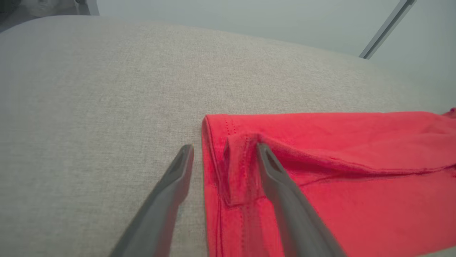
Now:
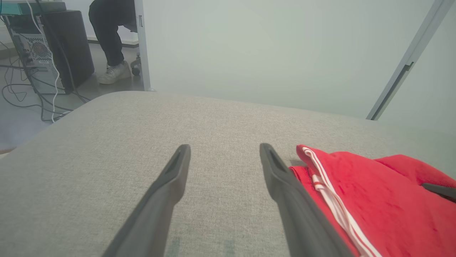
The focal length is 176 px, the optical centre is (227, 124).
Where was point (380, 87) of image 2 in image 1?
[378, 23]
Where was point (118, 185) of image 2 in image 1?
[45, 170]
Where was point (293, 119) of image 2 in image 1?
[299, 55]
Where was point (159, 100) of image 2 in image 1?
[109, 25]
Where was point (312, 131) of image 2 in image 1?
[323, 71]
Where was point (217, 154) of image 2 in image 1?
[209, 105]
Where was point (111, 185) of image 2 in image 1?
[33, 171]
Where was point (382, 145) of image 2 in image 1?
[396, 89]
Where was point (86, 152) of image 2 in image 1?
out of view
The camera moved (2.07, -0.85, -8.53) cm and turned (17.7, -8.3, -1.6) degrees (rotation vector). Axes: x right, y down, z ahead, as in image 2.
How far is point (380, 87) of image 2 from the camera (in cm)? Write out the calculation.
In image 1: (378, 23)
Lens distortion: too large to triangulate
Depth ≈ 66.8 cm
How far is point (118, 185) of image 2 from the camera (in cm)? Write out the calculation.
In image 1: (45, 170)
Lens distortion: too large to triangulate
Depth ≈ 19.4 cm
